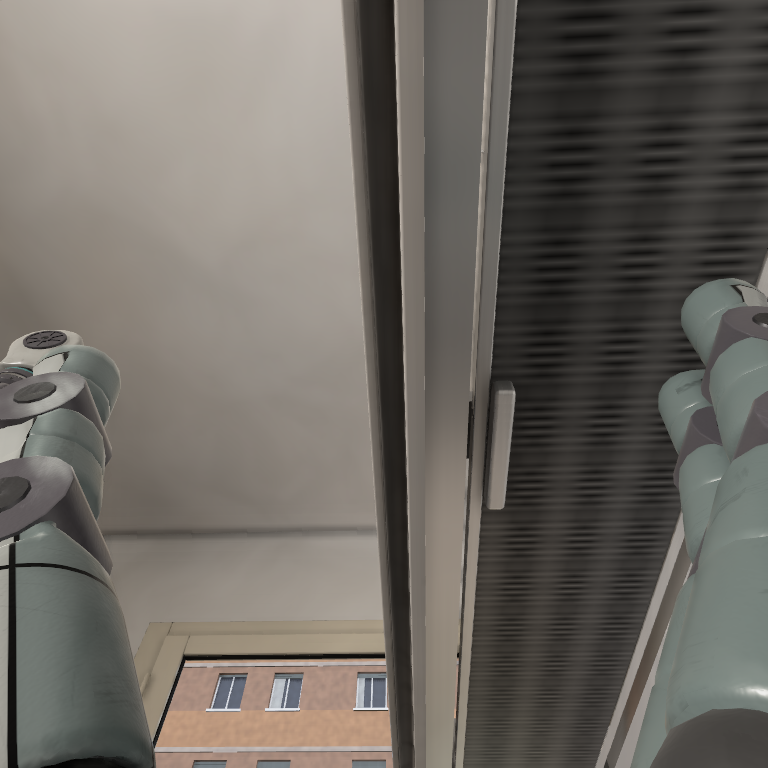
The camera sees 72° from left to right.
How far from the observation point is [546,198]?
169 mm

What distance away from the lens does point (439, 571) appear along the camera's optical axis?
0.260 m

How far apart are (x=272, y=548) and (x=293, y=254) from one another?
3.304 feet

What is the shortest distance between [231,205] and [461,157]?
1.249 m

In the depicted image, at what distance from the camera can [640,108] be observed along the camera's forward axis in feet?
0.512

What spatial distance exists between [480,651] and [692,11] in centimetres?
29.3

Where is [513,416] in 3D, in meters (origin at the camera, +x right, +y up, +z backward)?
(0.049, -0.012, -0.202)

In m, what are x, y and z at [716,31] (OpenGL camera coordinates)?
(0.092, 0.097, -0.146)

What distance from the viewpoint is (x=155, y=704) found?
134.9 cm

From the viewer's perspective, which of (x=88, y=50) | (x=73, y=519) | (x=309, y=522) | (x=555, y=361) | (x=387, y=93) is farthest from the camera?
(x=309, y=522)

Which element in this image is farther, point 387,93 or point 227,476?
point 227,476

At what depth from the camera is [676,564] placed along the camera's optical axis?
26.8cm

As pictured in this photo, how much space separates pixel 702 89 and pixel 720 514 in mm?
146

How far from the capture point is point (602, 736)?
33.8 centimetres

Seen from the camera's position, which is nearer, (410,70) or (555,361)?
(410,70)

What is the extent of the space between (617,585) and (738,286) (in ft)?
0.653

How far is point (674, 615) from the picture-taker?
7.9cm

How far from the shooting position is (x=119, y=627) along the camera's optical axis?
0.219 feet

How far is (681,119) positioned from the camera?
15.7 cm

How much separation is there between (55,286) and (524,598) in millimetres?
1522

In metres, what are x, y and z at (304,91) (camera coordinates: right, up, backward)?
(-0.175, 0.643, -1.162)

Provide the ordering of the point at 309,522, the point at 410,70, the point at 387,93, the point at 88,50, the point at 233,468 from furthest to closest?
1. the point at 309,522
2. the point at 233,468
3. the point at 88,50
4. the point at 387,93
5. the point at 410,70

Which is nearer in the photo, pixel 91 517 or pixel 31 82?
pixel 91 517
